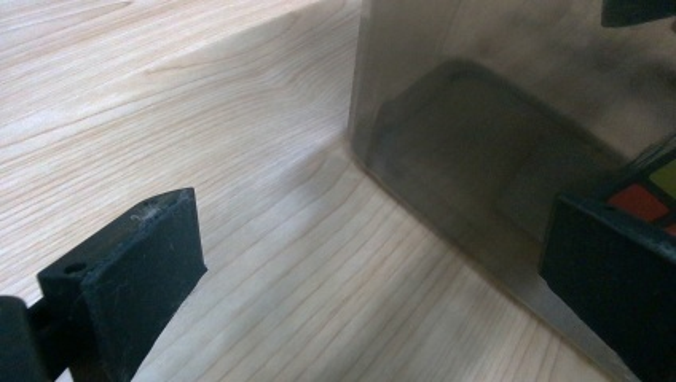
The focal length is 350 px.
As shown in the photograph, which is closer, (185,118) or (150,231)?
(150,231)

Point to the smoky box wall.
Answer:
[493, 120]

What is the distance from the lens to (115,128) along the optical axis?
0.502 feet

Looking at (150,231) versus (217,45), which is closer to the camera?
(150,231)

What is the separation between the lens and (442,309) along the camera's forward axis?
13.3 cm

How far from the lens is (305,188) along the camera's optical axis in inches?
5.99

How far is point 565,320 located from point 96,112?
21.2 centimetres

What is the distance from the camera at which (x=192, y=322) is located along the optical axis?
0.384 feet

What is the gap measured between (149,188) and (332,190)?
7.6cm

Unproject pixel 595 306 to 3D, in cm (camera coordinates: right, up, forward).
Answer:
(5.5, -2.5, 7.4)

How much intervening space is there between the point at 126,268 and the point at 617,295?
0.10 metres

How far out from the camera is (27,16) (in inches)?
7.13

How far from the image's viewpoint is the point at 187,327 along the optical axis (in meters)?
0.12

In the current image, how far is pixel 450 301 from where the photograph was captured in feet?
0.44

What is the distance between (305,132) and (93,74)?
0.353 ft

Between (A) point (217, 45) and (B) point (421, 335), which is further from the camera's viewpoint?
(A) point (217, 45)

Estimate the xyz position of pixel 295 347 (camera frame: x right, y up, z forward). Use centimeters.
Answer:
(-1.5, -5.4, 11.8)

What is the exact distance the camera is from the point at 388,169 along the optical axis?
151mm
